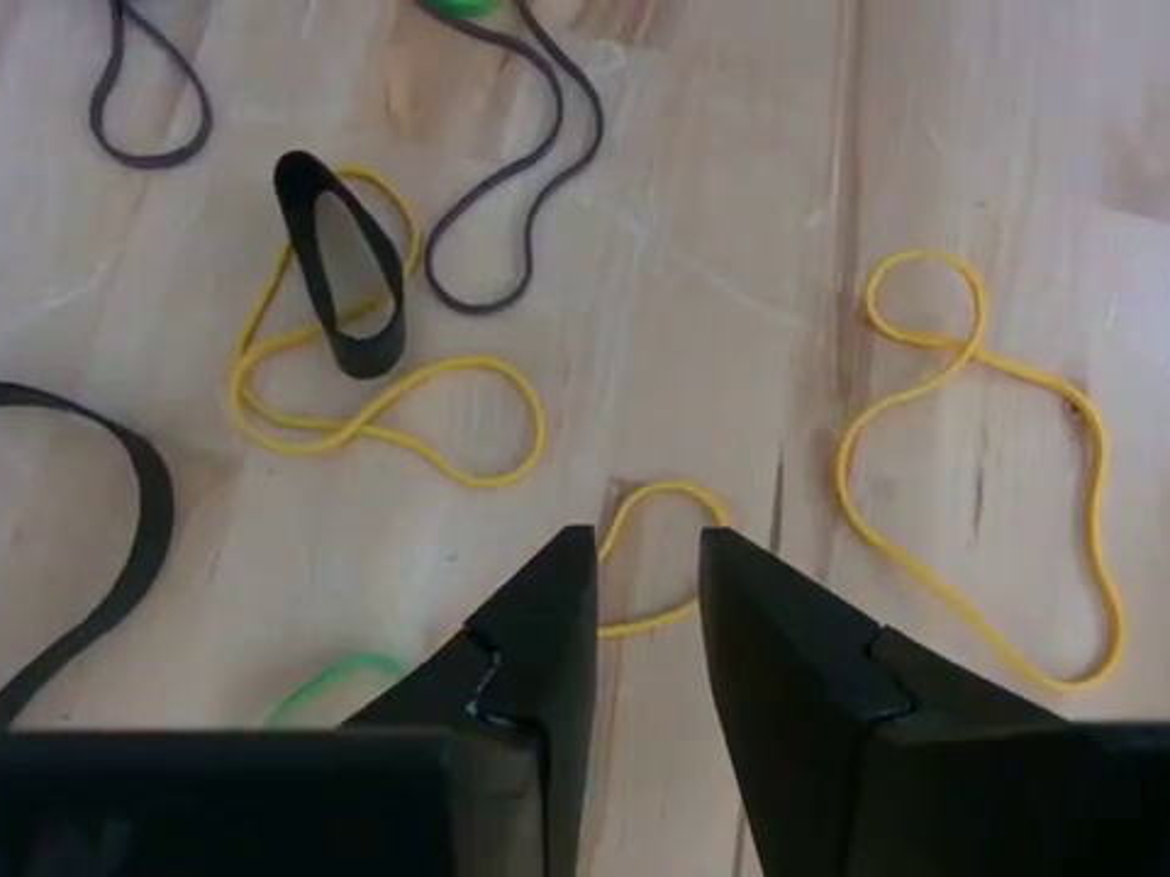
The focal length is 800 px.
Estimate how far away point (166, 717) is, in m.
0.175
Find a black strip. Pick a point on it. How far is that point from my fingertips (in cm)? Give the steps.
Where the fingertips would meet: at (666, 570), depth ≈ 10.9 cm
Black strip: at (164, 159), depth ≈ 20.6 cm
Ahead = object depth − fingertip depth = 20.6 − 10.9 = 9.7 cm
Right of the fingertips ≈ -12.2 cm
Down from the fingertips ≈ -9.1 cm
Straight-line distance = √(ahead² + right² + down²) = √(9.7² + (-12.2)² + (-9.1)²) = 18.0 cm
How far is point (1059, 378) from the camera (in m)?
0.222
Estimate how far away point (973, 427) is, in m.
0.216
